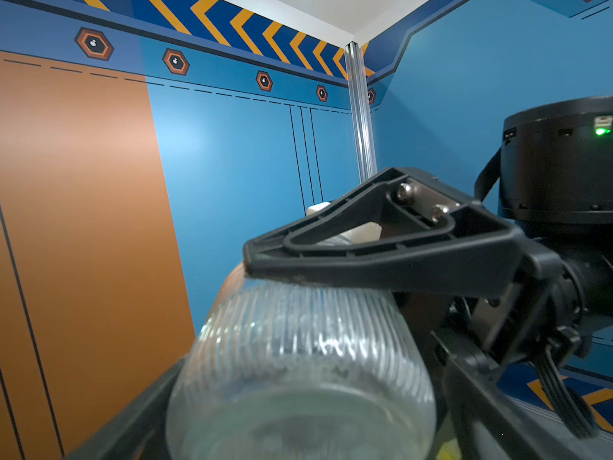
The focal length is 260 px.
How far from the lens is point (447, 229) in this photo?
7.7 centimetres

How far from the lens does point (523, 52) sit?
0.502 m

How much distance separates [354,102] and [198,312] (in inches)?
27.83

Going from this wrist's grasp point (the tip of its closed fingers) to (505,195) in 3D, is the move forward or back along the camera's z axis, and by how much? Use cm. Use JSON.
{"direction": "forward", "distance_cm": 5.0}

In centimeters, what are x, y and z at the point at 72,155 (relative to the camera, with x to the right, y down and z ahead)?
(-35.5, -10.7, 41.3)

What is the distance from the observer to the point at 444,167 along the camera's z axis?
666 millimetres

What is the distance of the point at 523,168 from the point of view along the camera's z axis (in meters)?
0.130

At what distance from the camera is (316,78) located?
0.733 metres

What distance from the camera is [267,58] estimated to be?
0.634 meters

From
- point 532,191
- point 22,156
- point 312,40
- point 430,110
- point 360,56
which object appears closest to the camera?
point 532,191

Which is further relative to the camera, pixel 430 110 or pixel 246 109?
pixel 430 110

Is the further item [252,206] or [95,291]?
[252,206]

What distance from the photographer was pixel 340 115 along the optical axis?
2.611 ft

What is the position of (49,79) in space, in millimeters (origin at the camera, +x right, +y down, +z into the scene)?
(-375, -208, 399)

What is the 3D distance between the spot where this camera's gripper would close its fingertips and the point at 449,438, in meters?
0.059

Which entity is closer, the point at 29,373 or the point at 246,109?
the point at 29,373

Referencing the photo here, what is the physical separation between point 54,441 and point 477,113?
966 mm

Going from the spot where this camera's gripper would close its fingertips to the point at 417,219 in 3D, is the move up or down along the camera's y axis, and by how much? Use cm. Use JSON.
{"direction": "up", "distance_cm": 5.3}

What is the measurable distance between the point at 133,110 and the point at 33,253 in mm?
251

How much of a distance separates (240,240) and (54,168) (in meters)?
0.310

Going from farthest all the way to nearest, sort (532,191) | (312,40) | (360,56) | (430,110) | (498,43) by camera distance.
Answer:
(360,56) > (312,40) > (430,110) > (498,43) > (532,191)

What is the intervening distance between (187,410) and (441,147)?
75.6 centimetres

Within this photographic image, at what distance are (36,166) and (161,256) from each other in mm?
202

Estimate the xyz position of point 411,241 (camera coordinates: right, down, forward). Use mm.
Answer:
(33, 3, 78)

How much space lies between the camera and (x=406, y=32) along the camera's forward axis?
26.78 inches

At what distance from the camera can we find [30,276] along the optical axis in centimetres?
38.6

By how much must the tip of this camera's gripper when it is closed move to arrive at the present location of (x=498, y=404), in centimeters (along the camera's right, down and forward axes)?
(4.5, -0.5, -3.0)
